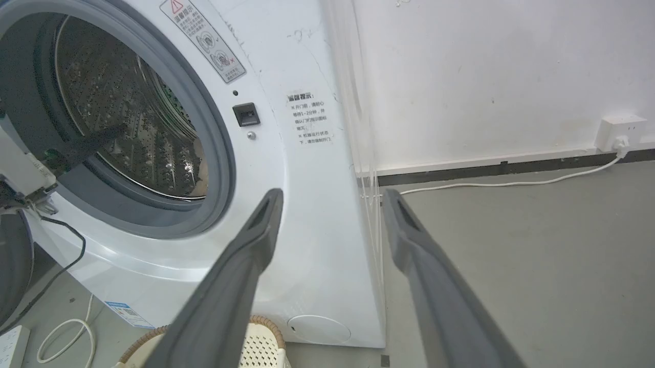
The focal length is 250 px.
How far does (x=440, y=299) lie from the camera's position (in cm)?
6.4

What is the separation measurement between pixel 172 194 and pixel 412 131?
2.106ft

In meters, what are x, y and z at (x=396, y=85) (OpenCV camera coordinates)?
(0.196, -0.264, 0.685)

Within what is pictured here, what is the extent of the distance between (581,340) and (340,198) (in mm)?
523

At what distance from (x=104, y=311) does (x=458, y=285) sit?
986mm

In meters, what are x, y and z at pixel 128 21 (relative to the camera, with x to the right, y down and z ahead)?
(-0.172, -0.140, 0.212)

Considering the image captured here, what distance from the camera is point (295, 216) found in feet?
0.940

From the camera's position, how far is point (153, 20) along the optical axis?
0.211 meters

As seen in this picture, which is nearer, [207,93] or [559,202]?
[207,93]

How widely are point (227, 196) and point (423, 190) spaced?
66.7cm

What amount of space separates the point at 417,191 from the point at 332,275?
22.34 inches

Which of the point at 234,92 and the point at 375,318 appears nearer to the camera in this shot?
the point at 234,92

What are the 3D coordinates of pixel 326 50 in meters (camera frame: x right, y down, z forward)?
(0.001, -0.098, 0.187)

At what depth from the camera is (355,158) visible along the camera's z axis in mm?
257

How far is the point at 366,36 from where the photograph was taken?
0.628 meters

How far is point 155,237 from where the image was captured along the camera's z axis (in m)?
0.395

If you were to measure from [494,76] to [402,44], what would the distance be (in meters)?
0.252

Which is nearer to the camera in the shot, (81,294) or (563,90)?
(563,90)

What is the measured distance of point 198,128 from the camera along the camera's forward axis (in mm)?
261

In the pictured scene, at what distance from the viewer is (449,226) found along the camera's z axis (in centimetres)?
67.5

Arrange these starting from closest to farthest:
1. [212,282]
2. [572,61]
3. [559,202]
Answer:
[212,282], [572,61], [559,202]

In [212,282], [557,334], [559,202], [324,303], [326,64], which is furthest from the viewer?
[559,202]

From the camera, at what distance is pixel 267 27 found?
18.3 centimetres
